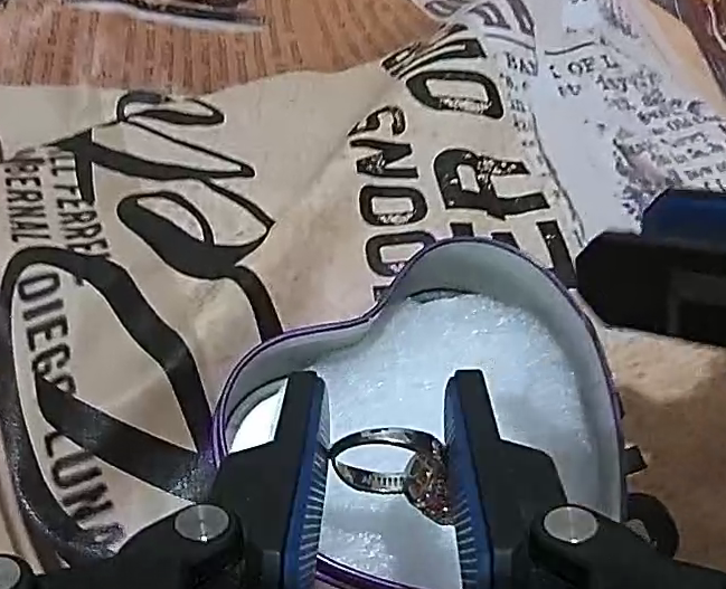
Query: Camera distance of the surface at 272,466?
1: 6.9 centimetres
2: 4.8 centimetres
3: 3.4 centimetres
4: 9.8 centimetres
Result: 4
Query: How far off is the surface at 17,62 from whoever took this picture?
1: 21.2 centimetres
2: 31.7 centimetres
Result: 2
Query: Compared to the surface at 195,372, how much farther from the lens is the surface at 88,149?
1: 9.6 centimetres
2: 13.7 centimetres
3: 6.7 centimetres
4: 19.5 centimetres
Result: 3
Query: What distance is there between the surface at 17,62 and the surface at 717,355?
1: 16.4 centimetres
2: 35.2 centimetres
Result: 2
Query: If I'm looking through this camera, how far away is the surface at 83,27?
1: 9.6 centimetres
2: 17.8 centimetres
3: 5.2 centimetres
4: 32.9 centimetres
Result: 4
Query: Along the viewing direction, how far away is the surface at 717,355?
1: 9.7 centimetres
2: 20.7 centimetres
Result: 2
